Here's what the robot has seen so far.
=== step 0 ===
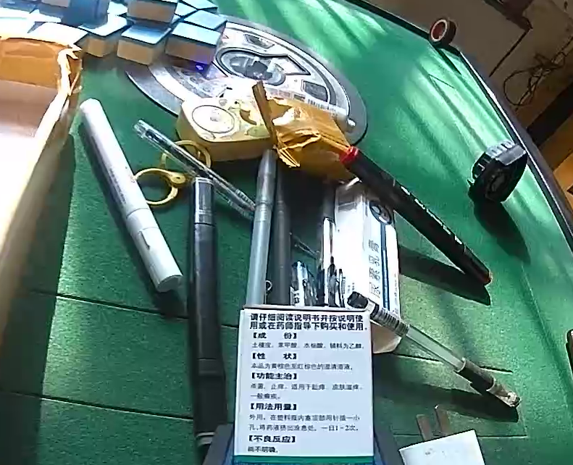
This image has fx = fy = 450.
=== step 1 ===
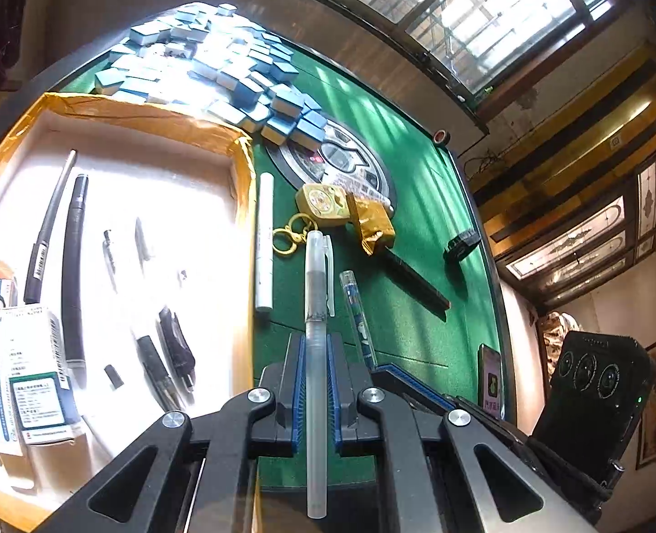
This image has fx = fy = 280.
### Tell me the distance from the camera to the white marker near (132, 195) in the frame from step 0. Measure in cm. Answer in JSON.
{"answer_cm": 22.3}

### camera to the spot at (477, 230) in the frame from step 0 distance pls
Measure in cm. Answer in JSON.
{"answer_cm": 37.7}

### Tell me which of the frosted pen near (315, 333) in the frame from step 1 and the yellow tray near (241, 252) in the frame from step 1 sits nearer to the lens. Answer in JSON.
{"answer": "frosted pen"}

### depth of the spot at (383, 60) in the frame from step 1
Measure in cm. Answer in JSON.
{"answer_cm": 109.8}

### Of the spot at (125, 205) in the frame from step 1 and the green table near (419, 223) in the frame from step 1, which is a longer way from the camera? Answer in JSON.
{"answer": "green table near (419, 223) in the frame from step 1"}

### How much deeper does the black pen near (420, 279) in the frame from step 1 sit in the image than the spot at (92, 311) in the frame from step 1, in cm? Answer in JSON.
{"answer_cm": 21.5}

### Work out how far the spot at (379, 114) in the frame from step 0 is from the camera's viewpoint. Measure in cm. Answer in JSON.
{"answer_cm": 43.4}

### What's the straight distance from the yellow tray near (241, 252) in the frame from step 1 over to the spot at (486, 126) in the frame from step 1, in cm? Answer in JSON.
{"answer_cm": 173.2}

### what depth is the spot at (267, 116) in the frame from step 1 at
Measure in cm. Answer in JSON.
{"answer_cm": 30.7}

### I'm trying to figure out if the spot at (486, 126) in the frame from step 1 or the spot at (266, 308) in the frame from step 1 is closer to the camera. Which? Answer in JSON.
{"answer": "spot at (266, 308) in the frame from step 1"}

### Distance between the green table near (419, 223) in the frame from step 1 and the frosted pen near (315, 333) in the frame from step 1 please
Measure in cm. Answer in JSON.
{"answer_cm": 36.9}

